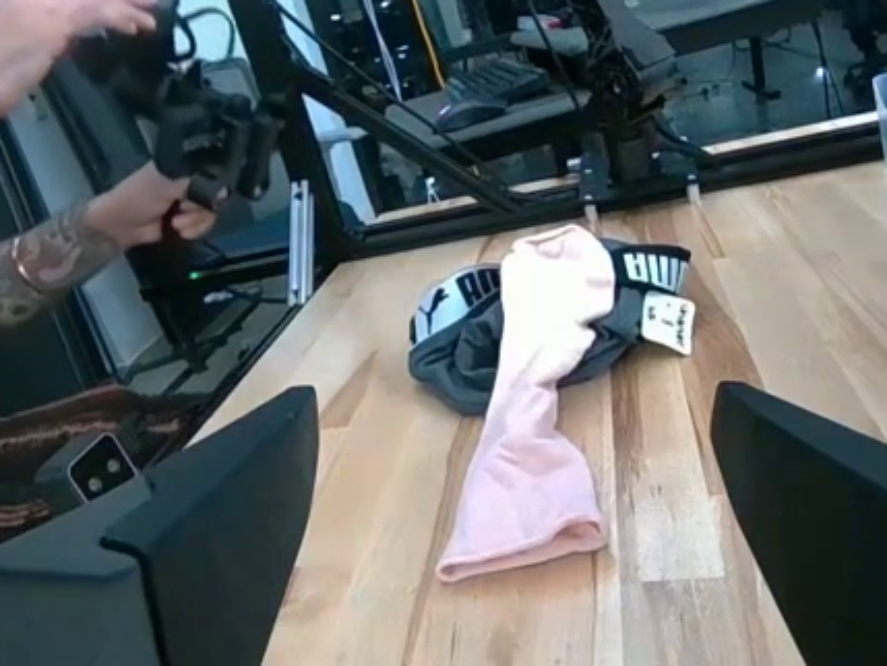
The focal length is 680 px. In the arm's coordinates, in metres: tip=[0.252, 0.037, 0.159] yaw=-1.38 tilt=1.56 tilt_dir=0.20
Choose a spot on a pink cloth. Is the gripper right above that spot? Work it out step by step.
Pink cloth: pixel (534, 418)
Spot straight below the gripper: below the picture
Offset right in the picture ≈ -0.009 m
Offset up in the picture ≈ 0.234 m
Picture right, in the arm's axes = (cos(yaw), sin(yaw)) = (cos(-1.38), sin(-1.38)) = (0.190, -0.982)
Picture up, in the arm's axes = (-sin(yaw), cos(yaw)) = (0.982, 0.190)
Move = offset right × picture right + offset up × picture up = -0.009 × (0.190, -0.982) + 0.234 × (0.982, 0.190) = (0.228, 0.053) m
Goal = tip + move = (0.252, 0.037) + (0.228, 0.053) = (0.480, 0.090) m
Length of the move = √(0.228² + 0.053²) = 0.234 m
Lined up (within 0.02 m)? 0.234 ≥ 0.02, so no
